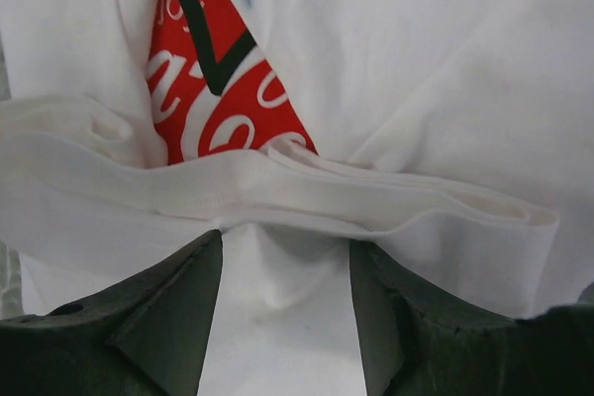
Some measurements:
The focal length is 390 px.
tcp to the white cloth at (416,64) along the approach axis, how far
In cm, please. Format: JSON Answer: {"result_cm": 2.3}
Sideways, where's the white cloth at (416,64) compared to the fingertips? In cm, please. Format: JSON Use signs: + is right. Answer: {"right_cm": 4.1}
